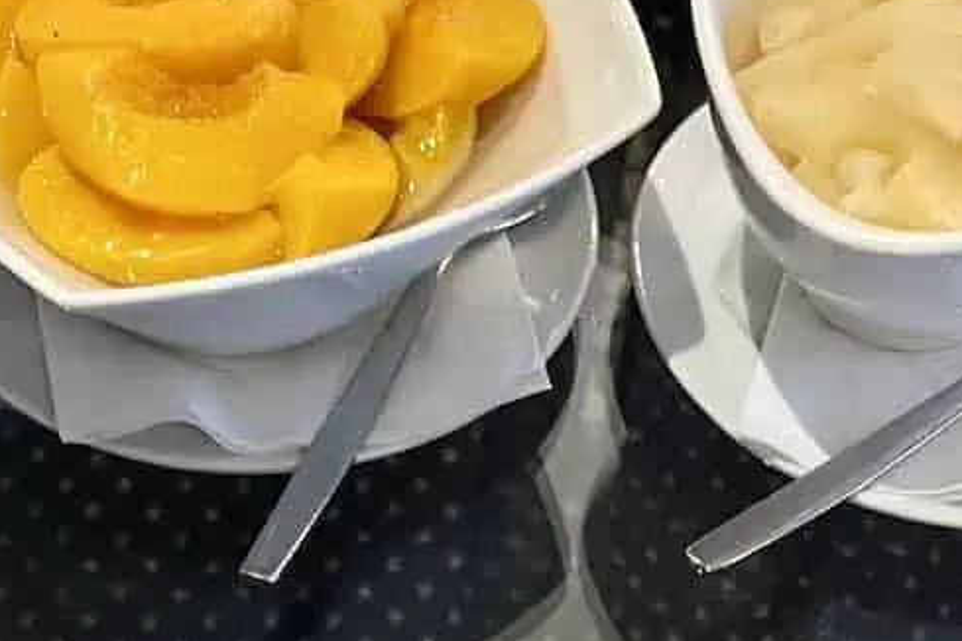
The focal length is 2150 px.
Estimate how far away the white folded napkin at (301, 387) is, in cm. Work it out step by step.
Endpoints: (49, 400), (543, 332)
Physical span ≈ 11.1 cm
Apparent span = √((543 − 49)² + (400 − 332)²) = 499 px
Depth = focal length × physical span ÷ apparent span = 2150 × 11.1 ÷ 499 = 47.8 cm
